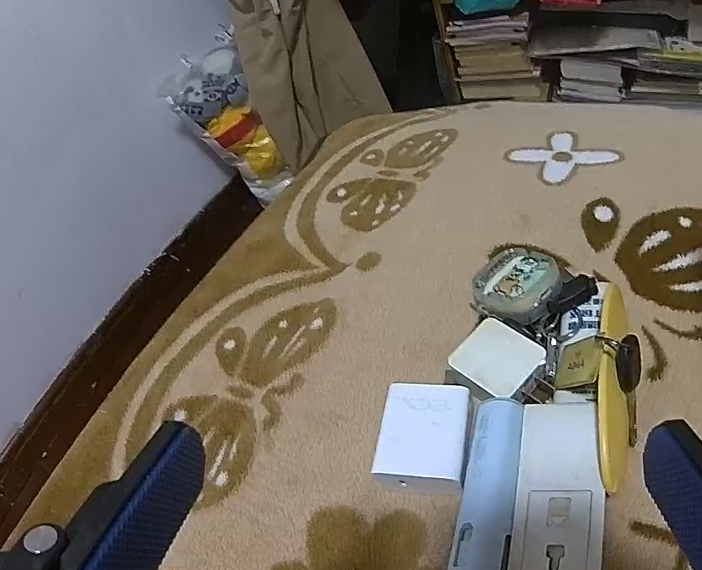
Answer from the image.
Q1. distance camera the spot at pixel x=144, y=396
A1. 0.438 m, roughly.

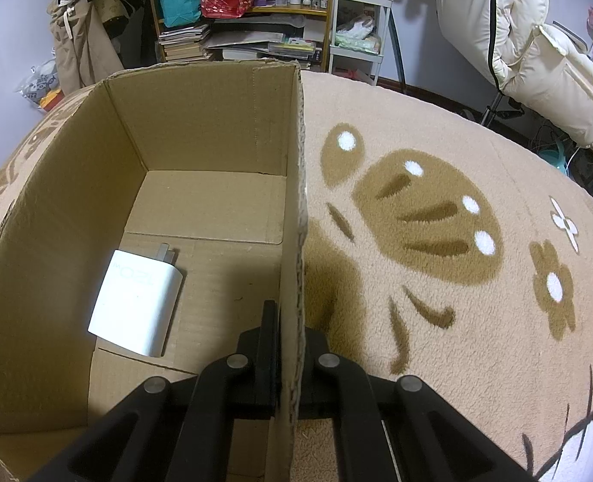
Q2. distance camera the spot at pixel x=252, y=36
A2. 0.817 m, roughly.

